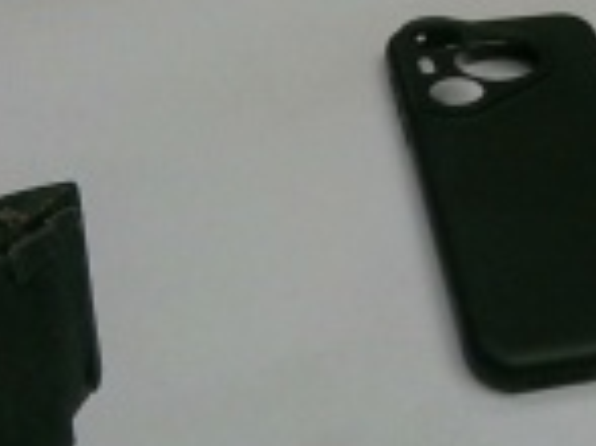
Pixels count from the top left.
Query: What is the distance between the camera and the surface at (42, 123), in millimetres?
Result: Approx. 314 mm
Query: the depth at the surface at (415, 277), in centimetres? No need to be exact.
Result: Approx. 24 cm
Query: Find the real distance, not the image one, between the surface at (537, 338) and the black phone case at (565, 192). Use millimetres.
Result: Approx. 55 mm
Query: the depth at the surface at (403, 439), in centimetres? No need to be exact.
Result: Approx. 20 cm
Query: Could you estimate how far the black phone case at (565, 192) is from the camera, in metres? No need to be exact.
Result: Approx. 0.24 m
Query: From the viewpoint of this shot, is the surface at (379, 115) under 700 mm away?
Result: Yes
